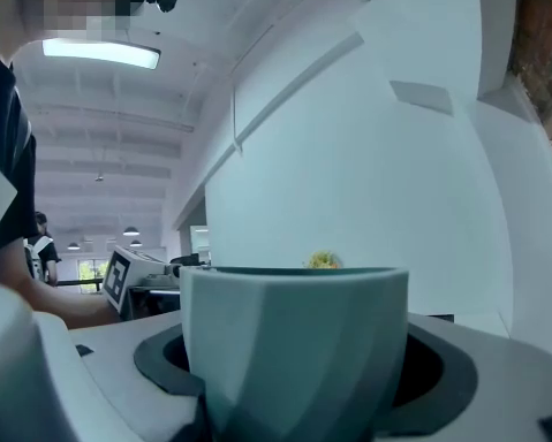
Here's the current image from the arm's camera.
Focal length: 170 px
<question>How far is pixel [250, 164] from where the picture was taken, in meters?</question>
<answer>1.36 m</answer>
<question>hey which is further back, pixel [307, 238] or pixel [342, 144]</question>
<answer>Pixel [307, 238]</answer>
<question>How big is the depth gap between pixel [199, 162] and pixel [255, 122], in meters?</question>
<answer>1.04 m</answer>
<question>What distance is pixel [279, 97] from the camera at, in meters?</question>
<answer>1.04 m</answer>
